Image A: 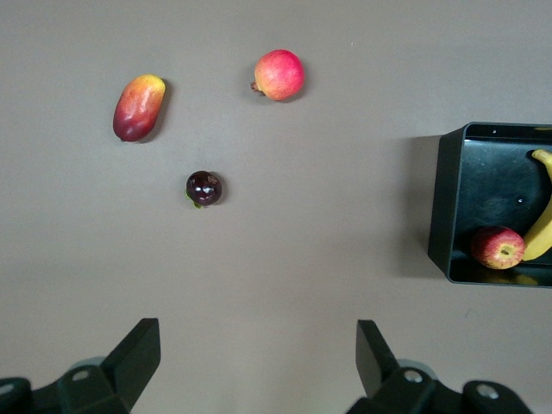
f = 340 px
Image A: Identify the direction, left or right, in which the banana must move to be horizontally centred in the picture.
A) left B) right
A
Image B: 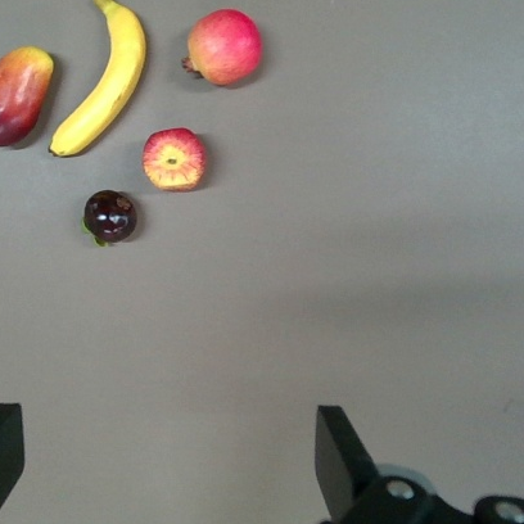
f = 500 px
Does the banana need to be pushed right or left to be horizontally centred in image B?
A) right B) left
A
